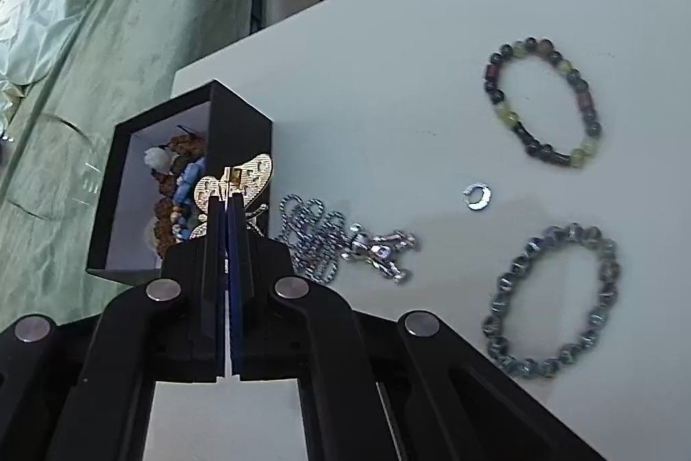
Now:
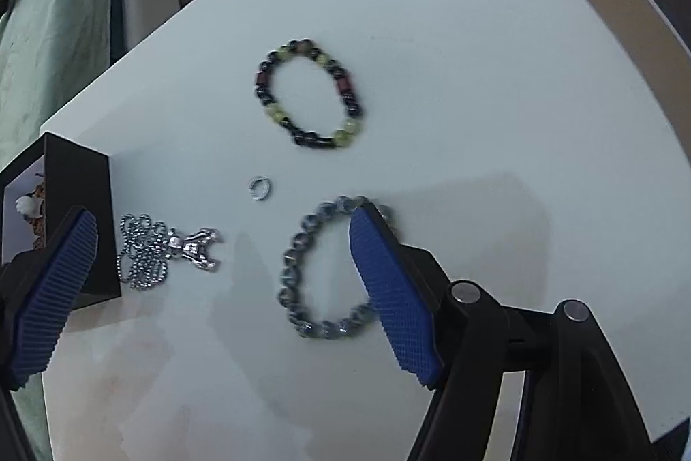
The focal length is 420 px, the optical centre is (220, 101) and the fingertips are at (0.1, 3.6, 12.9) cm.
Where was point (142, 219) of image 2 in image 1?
[313, 204]
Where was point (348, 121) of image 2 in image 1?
[587, 141]
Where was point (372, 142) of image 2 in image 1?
[608, 169]
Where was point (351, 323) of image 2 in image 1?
[556, 364]
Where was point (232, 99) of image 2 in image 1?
[438, 87]
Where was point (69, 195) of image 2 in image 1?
[227, 159]
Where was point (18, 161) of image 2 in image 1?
[163, 108]
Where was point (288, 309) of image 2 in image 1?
[491, 341]
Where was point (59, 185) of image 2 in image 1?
[218, 145]
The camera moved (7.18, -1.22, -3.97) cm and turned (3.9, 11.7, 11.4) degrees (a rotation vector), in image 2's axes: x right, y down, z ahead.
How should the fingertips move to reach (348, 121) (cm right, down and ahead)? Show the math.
Same point in image 1: (587, 141)
Lens distortion: too large to triangulate
Depth: about 20.5 cm
Right of the camera: about 6.4 cm
Down from the camera: about 1.0 cm
Offset = (right, down, depth) - fingertips = (6.4, 1.0, 20.5) - (0.1, 3.6, 12.9) = (6.3, -2.6, 7.6) cm
Between the fingers? no
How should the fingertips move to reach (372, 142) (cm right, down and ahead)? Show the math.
Same point in image 1: (608, 169)
Lens distortion: too large to triangulate
Depth: about 19.5 cm
Right of the camera: about 7.4 cm
Down from the camera: about 2.0 cm
Offset = (right, down, depth) - fingertips = (7.4, 2.0, 19.5) - (0.1, 3.6, 12.9) = (7.3, -1.6, 6.6) cm
Between the fingers? no
